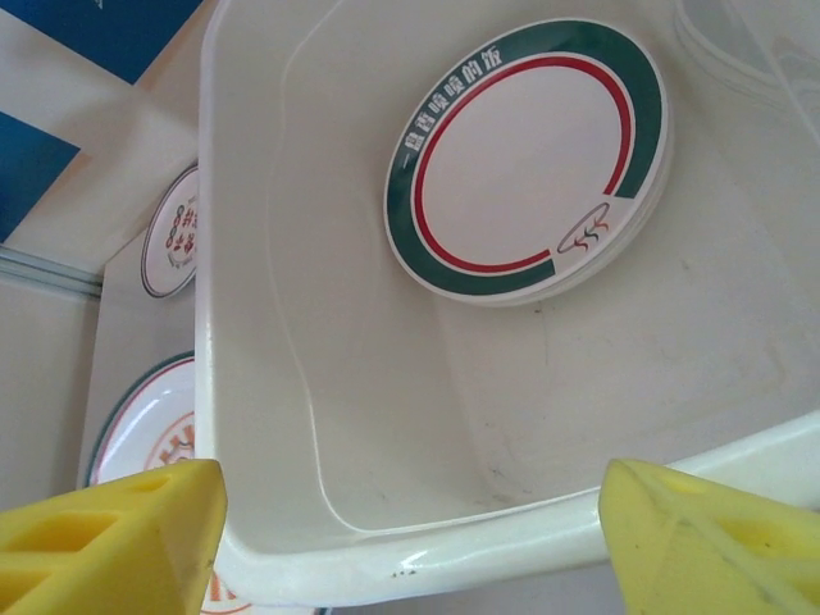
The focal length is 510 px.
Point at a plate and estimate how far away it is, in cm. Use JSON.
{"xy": [528, 159], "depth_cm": 30.7}
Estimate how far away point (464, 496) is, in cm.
27.7
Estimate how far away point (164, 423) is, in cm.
30.7
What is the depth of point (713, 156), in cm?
27.1
